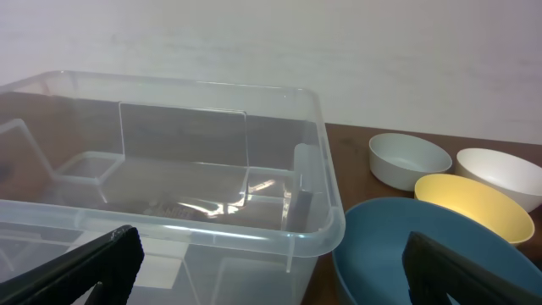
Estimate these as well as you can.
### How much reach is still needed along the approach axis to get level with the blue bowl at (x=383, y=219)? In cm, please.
17.4

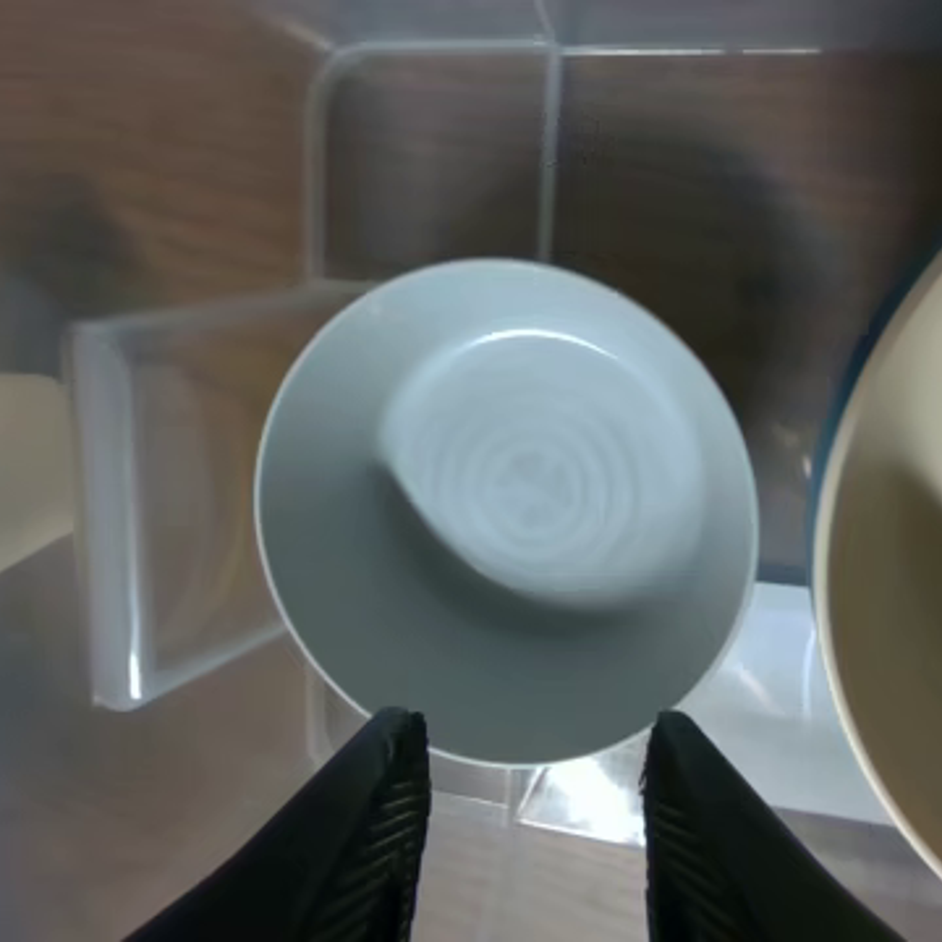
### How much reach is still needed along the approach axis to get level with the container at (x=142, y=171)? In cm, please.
21.7

